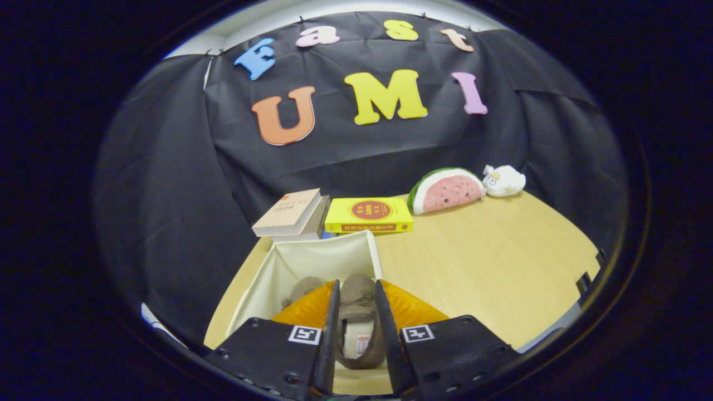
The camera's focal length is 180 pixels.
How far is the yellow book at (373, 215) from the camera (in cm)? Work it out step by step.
True size: about 25.2 cm
Edge pixels: (327, 215), (410, 215)
Size in the image = 410 - 327 = 83 px
Depth = focal length * true size / size in the image = 180 * 25.2 / 83 = 54.7 cm
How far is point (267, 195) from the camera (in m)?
0.854
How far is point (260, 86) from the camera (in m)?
0.601
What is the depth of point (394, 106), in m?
0.699
